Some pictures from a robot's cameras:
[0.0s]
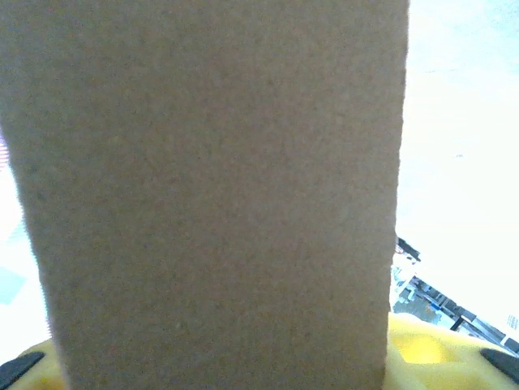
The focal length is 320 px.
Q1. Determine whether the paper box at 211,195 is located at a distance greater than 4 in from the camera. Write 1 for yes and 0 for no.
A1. 0

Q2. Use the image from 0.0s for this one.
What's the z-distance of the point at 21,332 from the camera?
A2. The photo places the point at 21,332 at a depth of 29.7 in.

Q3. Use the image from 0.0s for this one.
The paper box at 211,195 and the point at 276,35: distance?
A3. The vector from the paper box at 211,195 to the point at 276,35 has a length of 1.0 in.

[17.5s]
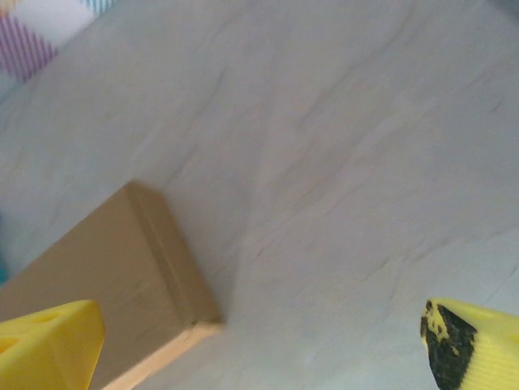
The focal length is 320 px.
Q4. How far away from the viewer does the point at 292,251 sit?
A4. The point at 292,251 appears at a camera distance of 11.8 in.

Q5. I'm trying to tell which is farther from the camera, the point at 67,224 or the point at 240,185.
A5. Between the point at 240,185 and the point at 67,224, the one that lies farther from the camera is the point at 67,224.

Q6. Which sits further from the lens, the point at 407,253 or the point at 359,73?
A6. Seen from the camera, of the point at 359,73 and the point at 407,253 the further one is the point at 359,73.

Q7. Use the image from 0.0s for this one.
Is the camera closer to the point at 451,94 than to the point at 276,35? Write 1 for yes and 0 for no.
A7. 0

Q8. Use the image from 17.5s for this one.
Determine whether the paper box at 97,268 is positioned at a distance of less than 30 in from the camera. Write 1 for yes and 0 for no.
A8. 1

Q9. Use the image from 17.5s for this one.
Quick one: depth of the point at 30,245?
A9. The camera is separated from the point at 30,245 by 17.1 in.

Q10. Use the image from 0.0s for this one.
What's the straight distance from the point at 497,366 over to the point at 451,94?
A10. The point at 497,366 and the point at 451,94 sit about 3.0 in from each other.

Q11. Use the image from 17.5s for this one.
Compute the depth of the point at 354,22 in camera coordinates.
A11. The distance between the camera and the point at 354,22 comes out to 13.1 in.

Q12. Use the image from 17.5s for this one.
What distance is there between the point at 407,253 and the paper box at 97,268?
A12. Taking depth into account, the point at 407,253 and the paper box at 97,268 are 11.4 in apart.

